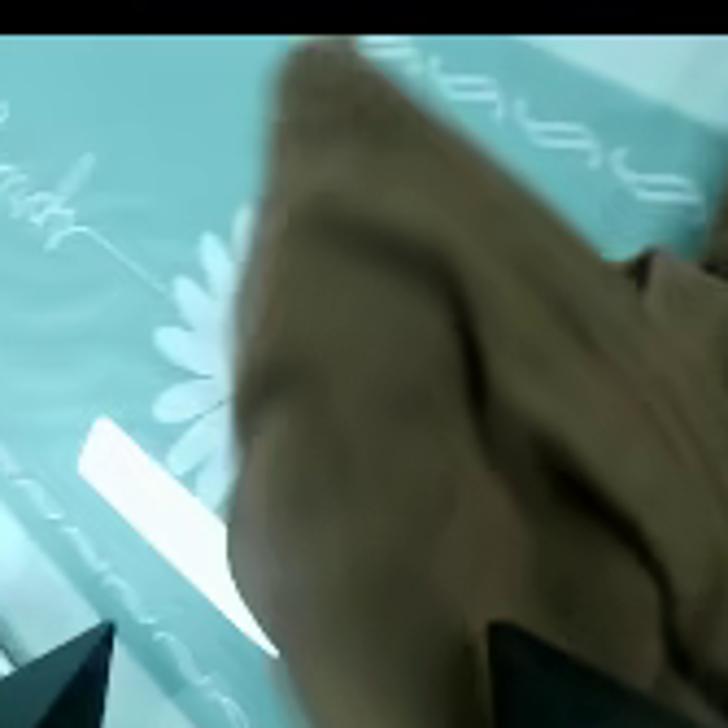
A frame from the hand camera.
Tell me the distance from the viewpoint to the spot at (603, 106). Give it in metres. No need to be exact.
The camera is 0.29 meters from the spot at (603, 106).

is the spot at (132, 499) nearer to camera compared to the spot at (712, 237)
no

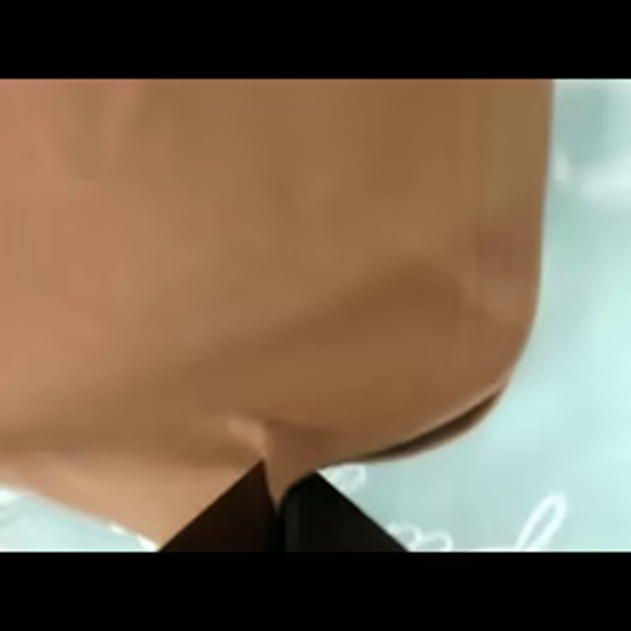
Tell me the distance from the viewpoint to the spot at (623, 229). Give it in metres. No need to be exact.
The camera is 0.15 meters from the spot at (623, 229).

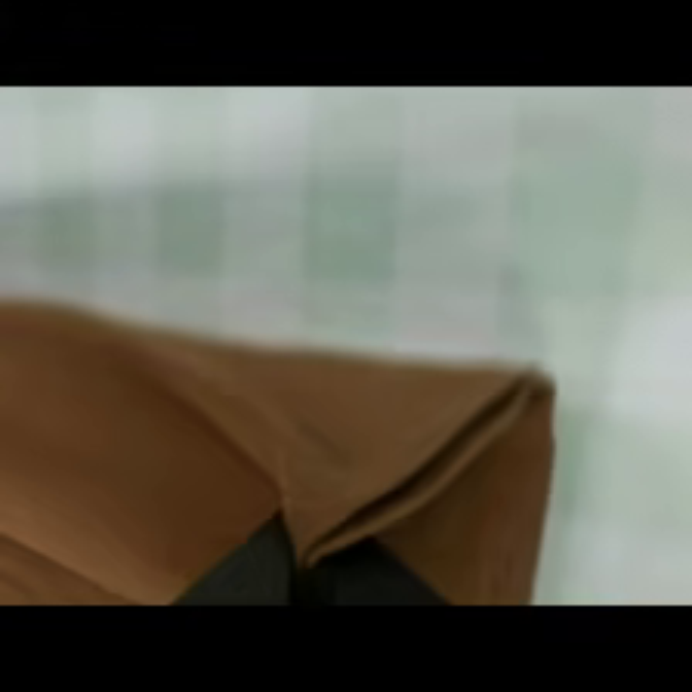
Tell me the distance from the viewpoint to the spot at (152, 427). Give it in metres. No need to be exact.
The camera is 0.26 meters from the spot at (152, 427).

